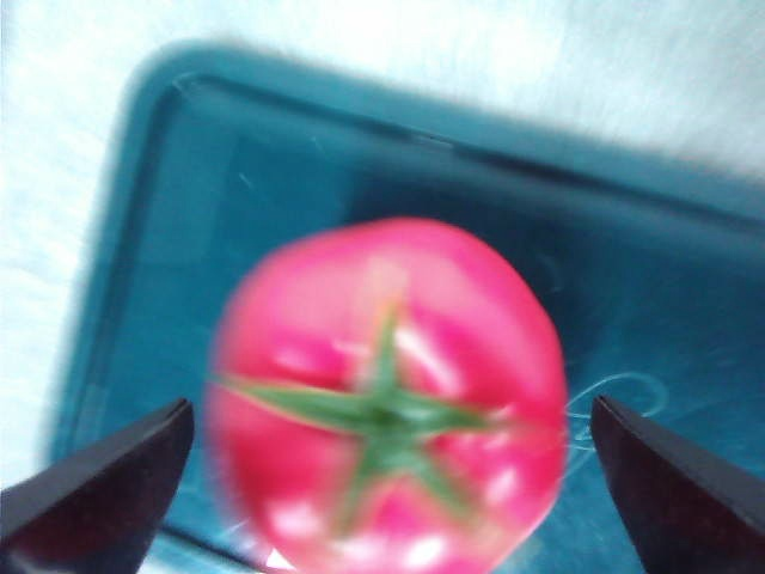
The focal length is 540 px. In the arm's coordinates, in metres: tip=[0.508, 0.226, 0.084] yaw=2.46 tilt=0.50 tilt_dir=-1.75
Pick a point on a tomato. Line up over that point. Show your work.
Tomato: at (386, 397)
Going straight down, the gripper lands at: (396, 415)
Gap right in the picture ≈ 0.004 m
Gap up in the picture ≈ 0.007 m
Picture right, in the arm's axes = (cos(yaw), sin(yaw)) = (cos(2.46), sin(2.46)) = (-0.777, 0.630)
Picture up, in the arm's axes = (-sin(yaw), cos(yaw)) = (-0.630, -0.777)
Move = gap right × picture right + gap up × picture up = 0.004 × (-0.777, 0.630) + 0.007 × (-0.630, -0.777) = (-0.008, -0.003) m
New position = tip + move = (0.508, 0.226) + (-0.008, -0.003) = (0.500, 0.223) m
Length of the move = √((-0.008)² + (-0.003)²) = 0.009 m
Lined up to begin with (within 0.02 m)? 0.009 < 0.02, so yes
